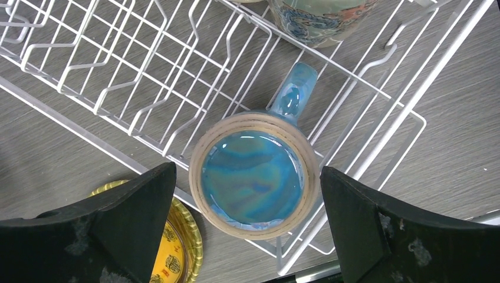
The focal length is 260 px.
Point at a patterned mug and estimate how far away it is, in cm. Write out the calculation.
Location: (254, 169)
Edges: (238, 114), (310, 209)
Size in the image = sqrt((310 - 238)^2 + (209 - 114)^2) = 119 px
True size: about 7.4 cm
Depth = focal length * true size / size in the image = 260 * 7.4 / 119 = 16.2 cm
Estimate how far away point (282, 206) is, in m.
0.15
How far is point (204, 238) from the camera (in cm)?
34.0
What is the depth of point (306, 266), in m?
0.33
